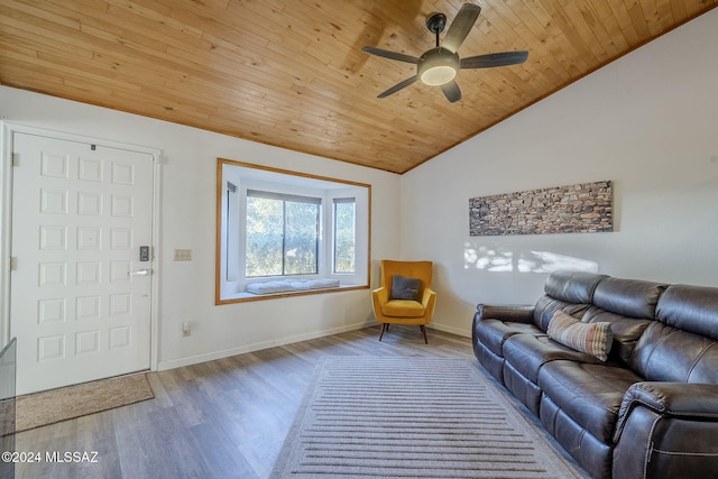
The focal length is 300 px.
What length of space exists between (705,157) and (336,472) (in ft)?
12.3

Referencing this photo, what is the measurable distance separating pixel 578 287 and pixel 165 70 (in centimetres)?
405

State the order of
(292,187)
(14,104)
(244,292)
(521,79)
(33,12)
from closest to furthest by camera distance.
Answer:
(33,12), (14,104), (521,79), (244,292), (292,187)

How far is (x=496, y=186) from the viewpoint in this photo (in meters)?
3.91

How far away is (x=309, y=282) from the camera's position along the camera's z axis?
14.1 ft

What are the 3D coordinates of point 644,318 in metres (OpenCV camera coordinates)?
(2.05, 0.56, 2.13)

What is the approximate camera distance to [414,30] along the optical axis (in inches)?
94.0

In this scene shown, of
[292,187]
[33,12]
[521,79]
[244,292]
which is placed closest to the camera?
[33,12]

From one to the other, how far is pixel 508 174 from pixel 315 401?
134 inches

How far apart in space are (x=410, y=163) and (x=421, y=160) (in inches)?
7.1

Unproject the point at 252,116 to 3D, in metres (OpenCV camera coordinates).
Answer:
(-1.12, -1.30, 3.13)

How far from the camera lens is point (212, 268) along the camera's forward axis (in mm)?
3262

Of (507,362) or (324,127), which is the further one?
(324,127)

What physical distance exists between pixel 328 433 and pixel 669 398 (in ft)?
5.85

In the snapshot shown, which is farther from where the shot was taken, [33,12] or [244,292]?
[244,292]

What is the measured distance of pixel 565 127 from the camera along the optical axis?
10.9ft

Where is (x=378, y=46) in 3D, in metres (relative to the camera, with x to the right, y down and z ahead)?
(0.17, -1.63, 2.50)

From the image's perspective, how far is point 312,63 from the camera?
8.43ft

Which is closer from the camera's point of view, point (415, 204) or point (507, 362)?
point (507, 362)

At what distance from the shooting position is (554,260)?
3.36m

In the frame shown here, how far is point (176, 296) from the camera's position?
9.98 ft

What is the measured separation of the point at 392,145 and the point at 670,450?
3.75 meters

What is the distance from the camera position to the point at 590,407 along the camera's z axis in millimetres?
1565
